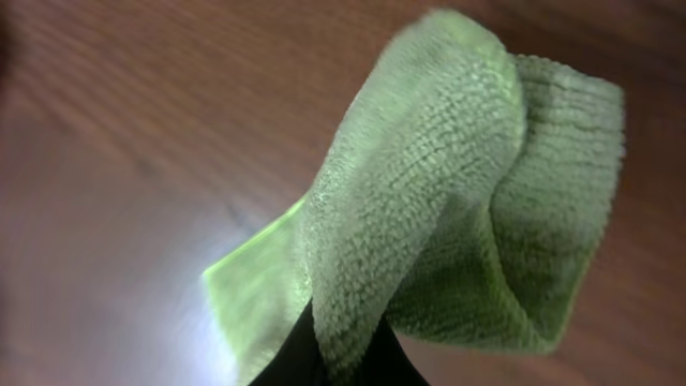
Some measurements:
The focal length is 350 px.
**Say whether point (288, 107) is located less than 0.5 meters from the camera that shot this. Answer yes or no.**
yes

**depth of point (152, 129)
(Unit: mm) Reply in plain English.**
Relative to the camera, point (152, 129) sits at a depth of 255 millimeters.

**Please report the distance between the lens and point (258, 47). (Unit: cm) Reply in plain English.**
Relative to the camera, point (258, 47) sits at a depth of 24.0 centimeters.

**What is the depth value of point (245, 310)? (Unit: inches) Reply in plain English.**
The camera is separated from point (245, 310) by 9.5 inches.

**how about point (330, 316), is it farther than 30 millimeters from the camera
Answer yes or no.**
yes

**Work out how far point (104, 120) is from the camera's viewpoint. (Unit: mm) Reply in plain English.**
From the viewpoint of this photo, point (104, 120) is 262 millimeters away.

